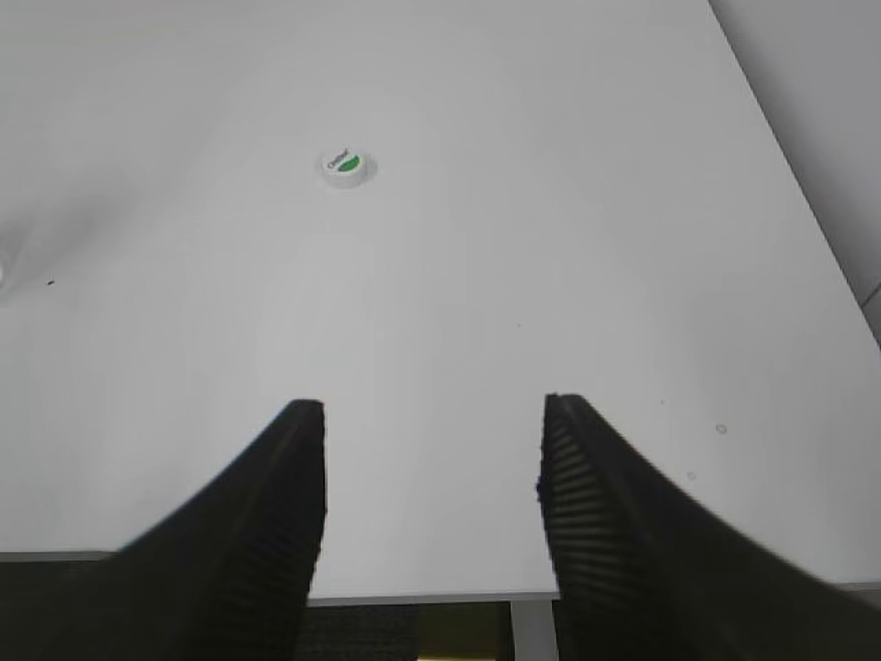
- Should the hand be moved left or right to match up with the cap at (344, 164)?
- left
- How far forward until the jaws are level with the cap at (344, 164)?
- about 36.9 centimetres
